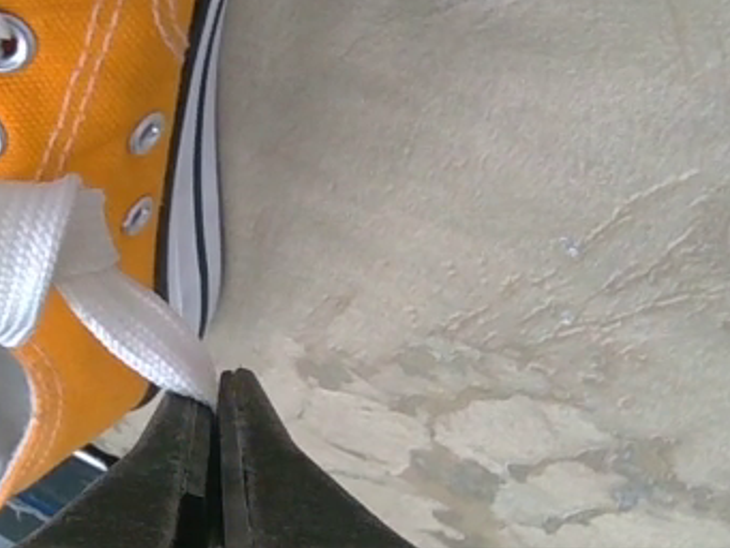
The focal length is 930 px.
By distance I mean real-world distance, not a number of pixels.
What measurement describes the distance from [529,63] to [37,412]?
0.12 meters

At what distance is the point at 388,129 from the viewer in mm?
186

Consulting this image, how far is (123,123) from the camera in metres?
0.14

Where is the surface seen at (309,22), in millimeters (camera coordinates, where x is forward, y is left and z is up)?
(175, 11, 47)

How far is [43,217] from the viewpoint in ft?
0.45

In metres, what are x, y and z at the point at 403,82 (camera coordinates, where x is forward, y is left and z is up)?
(0.176, -0.006, 0.035)

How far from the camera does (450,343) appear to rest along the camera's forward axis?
0.722ft

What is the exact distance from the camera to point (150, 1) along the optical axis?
13.1cm

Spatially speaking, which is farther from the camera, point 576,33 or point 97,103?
point 576,33

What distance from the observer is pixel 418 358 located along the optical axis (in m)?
0.23

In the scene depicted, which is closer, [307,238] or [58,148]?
[58,148]

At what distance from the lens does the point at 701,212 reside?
172 millimetres

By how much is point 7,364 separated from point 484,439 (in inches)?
4.71

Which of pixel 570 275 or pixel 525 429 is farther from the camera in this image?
pixel 525 429

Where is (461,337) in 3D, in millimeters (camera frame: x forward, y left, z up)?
(217, -21, -14)

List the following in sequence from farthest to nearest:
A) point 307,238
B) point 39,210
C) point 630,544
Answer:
point 630,544, point 307,238, point 39,210

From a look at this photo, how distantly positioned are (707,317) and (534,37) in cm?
6.5

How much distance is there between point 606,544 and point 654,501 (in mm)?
25

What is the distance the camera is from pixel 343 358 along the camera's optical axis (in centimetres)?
23.9

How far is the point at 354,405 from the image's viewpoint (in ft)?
0.82

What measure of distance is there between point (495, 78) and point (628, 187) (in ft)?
0.10

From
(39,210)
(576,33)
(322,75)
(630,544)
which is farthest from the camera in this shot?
(630,544)

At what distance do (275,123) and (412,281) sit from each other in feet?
0.15
